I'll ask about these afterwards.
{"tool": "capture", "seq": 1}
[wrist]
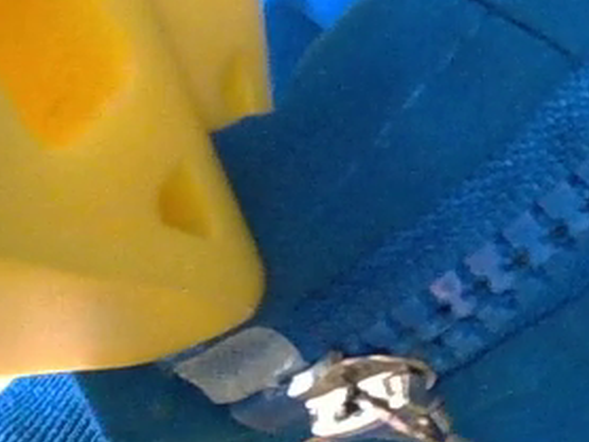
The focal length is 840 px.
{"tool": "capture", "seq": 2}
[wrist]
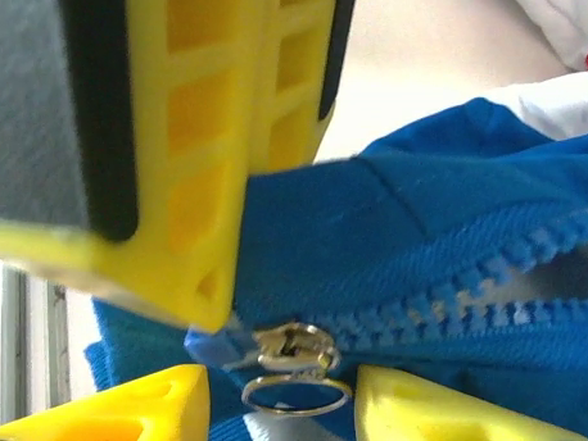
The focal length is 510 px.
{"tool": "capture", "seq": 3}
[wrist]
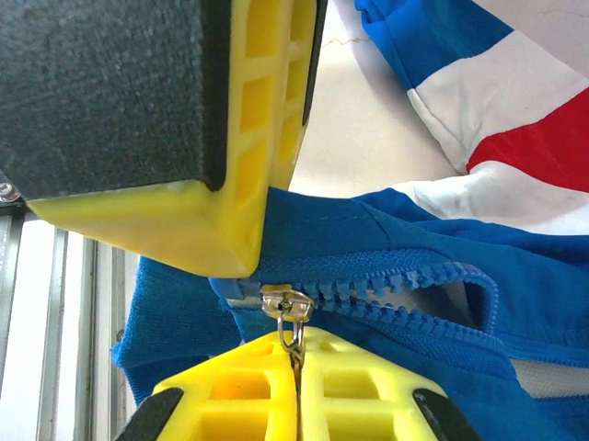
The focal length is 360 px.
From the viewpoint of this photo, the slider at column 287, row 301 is 8.7 cm away.
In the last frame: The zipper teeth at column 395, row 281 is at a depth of 8.7 cm.
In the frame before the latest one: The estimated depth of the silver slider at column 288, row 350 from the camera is 8.3 cm.
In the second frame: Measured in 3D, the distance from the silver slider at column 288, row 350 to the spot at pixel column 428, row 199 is 3.3 cm.
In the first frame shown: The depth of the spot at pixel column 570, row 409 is 9.3 cm.
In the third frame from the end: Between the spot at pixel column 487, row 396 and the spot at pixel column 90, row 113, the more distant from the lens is the spot at pixel column 487, row 396.
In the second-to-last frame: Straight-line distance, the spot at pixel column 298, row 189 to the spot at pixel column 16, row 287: 18.6 cm.
